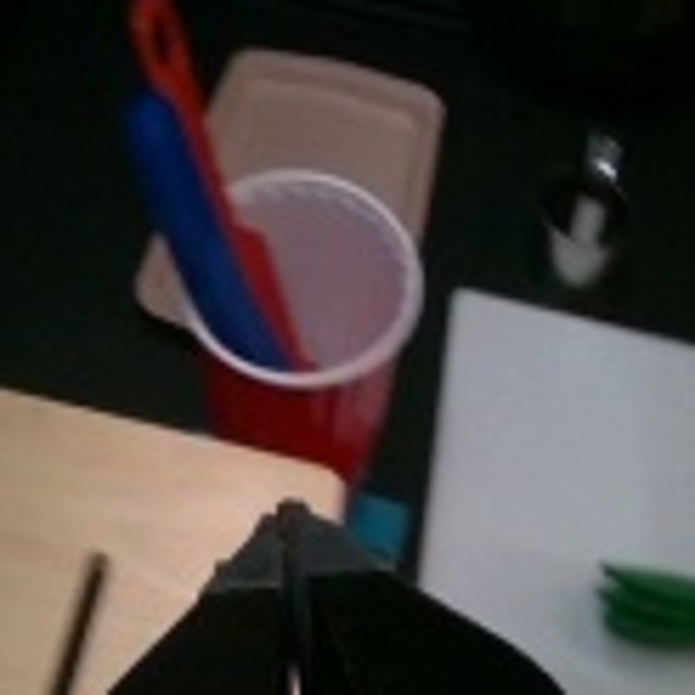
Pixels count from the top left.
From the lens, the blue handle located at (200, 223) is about 13.3 inches away.
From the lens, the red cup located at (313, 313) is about 16.9 inches away.
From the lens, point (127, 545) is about 11.0 inches away.
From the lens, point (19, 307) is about 19.0 inches away.
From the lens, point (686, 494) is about 17.6 inches away.
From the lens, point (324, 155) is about 23.3 inches away.
